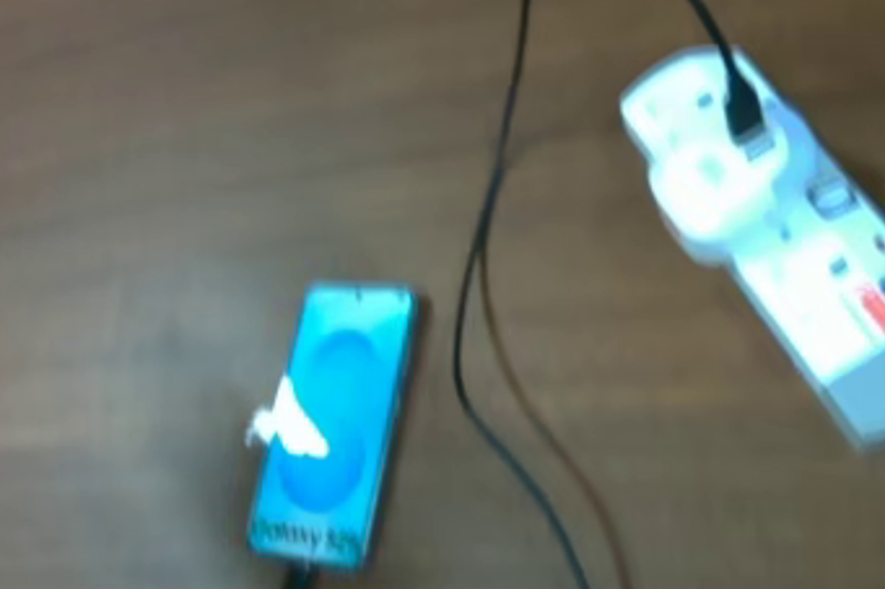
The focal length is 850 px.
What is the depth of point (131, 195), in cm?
52.8
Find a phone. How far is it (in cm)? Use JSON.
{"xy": [330, 416], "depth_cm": 43.2}
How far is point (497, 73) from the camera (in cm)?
47.5
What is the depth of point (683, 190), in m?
0.36
